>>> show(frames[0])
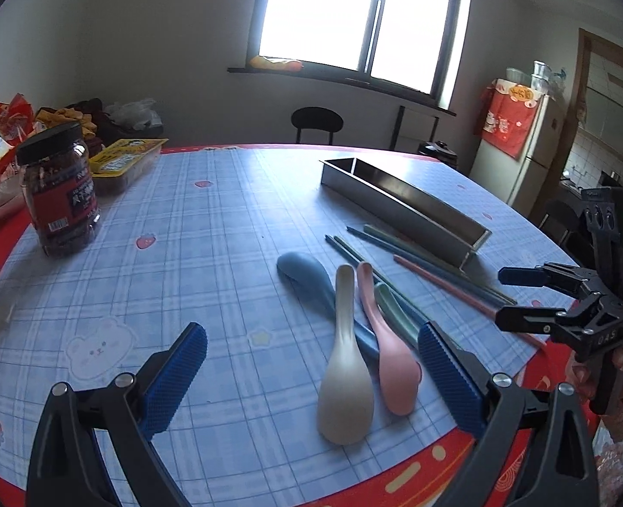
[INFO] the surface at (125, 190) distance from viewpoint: 339 mm
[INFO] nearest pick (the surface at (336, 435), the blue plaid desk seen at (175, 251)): The surface at (336, 435)
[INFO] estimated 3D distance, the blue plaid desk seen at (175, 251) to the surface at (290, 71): 1210 mm
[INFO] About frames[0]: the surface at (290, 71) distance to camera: 1077 mm
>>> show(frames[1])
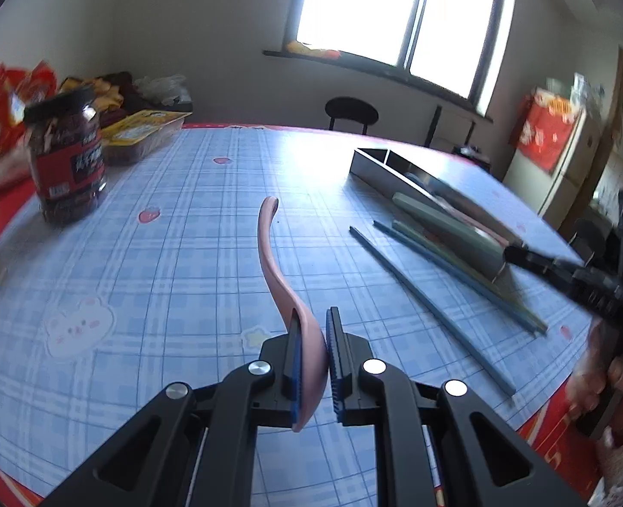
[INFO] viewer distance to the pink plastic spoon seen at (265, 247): 146 mm
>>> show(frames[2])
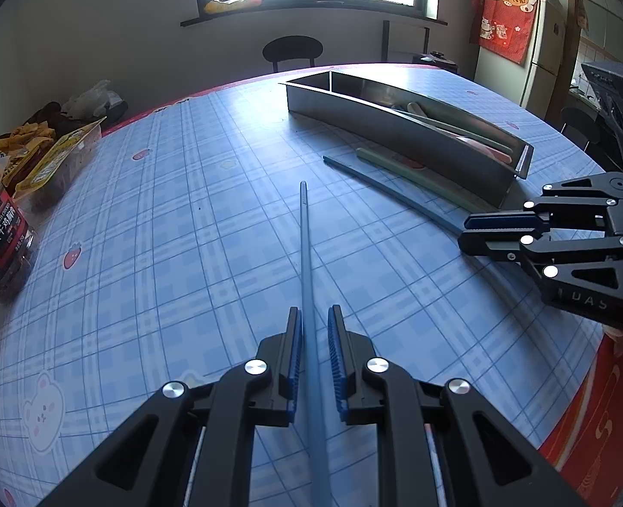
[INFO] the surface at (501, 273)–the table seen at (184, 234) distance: 220 mm
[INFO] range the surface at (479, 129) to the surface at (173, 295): 312 mm
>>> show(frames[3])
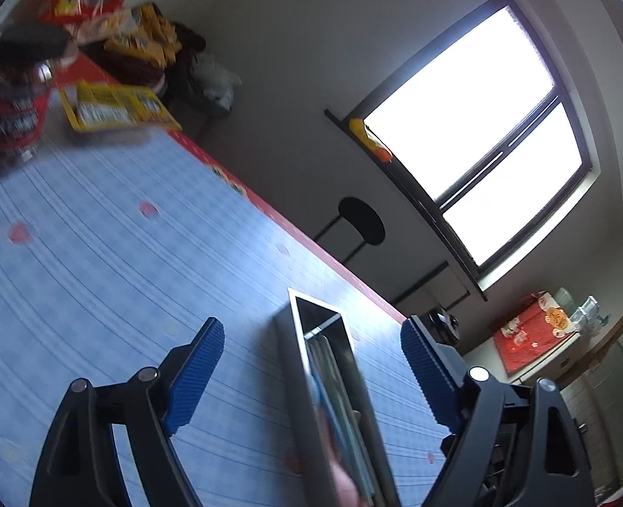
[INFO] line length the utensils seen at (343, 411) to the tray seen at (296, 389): 69 mm
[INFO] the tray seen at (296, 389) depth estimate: 237 mm
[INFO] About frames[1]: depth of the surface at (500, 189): 586 mm
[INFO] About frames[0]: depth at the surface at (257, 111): 1157 mm
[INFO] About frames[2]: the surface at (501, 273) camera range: 143 mm
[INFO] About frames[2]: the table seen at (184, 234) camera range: 174 mm
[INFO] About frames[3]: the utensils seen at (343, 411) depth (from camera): 257 mm
